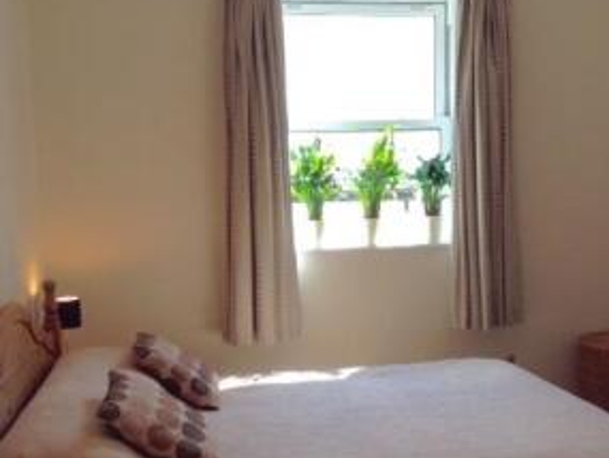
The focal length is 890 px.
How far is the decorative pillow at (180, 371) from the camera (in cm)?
340.6
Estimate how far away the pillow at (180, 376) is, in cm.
340.6
